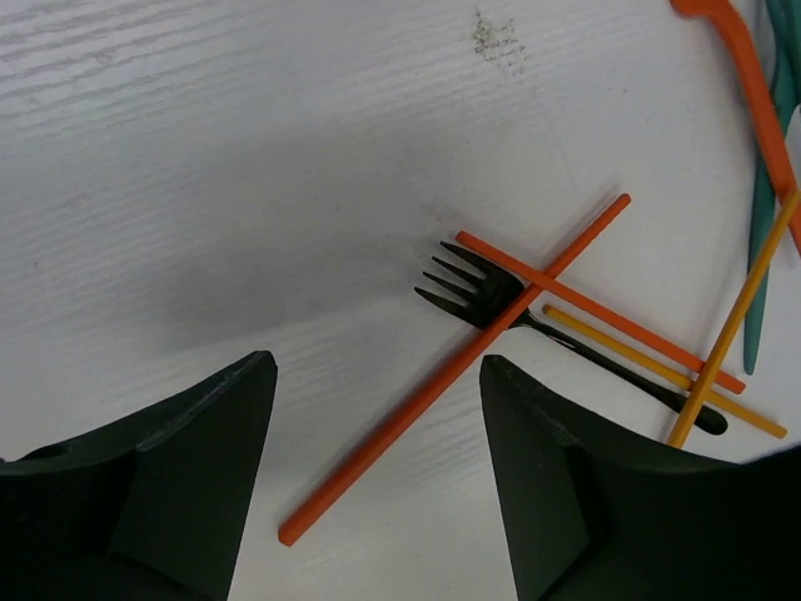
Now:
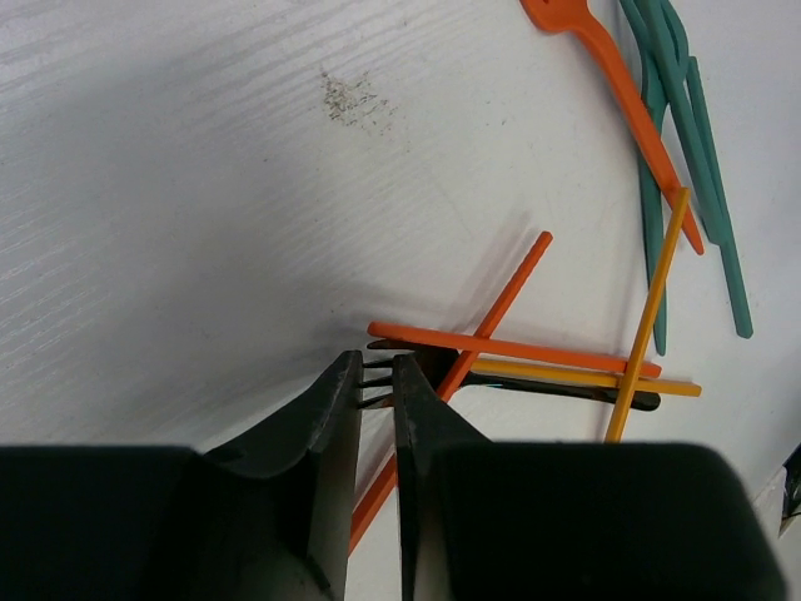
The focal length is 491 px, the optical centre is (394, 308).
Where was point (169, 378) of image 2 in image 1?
[301, 234]
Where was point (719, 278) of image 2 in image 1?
out of view
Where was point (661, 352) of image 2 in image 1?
[748, 370]
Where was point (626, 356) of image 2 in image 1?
[705, 356]
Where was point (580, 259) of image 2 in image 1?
[676, 243]
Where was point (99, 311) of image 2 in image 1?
[267, 162]
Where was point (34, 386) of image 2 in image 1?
[210, 207]
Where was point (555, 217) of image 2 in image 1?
[658, 194]
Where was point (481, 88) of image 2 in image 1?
[610, 54]
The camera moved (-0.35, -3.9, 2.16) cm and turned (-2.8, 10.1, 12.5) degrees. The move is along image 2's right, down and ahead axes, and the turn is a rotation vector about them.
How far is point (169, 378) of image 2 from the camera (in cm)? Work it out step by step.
In image 1: (301, 234)
Lens distortion: small
With the camera's turn undone = (301, 234) rotated by (2.8, -10.1, -12.5) degrees = (189, 238)
Disparity in y = 238 - 378 = -140 px
Pixels from centre = 238 - 308 = -70 px
Depth = (focal length × move down - pixels from centre × move ahead) / disparity = (491 × (-3.9) - (-70) × 2.16) / (-140) = (-1914.9 - (-151.2)) / (-140) = -1763.7 / (-140) = 12.6 cm
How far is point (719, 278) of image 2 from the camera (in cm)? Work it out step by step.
In image 1: out of view, so can't triangulate
Depth by eye ≈ 26.9 cm
